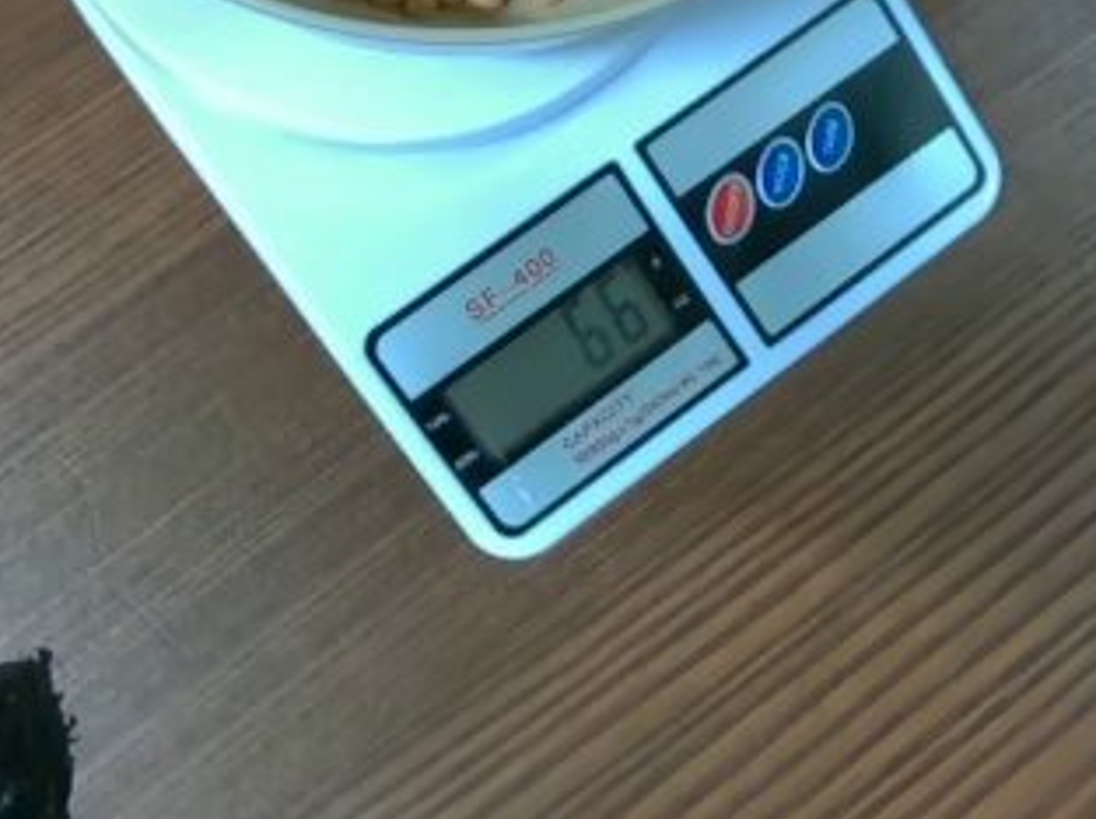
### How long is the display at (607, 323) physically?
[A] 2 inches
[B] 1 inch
A

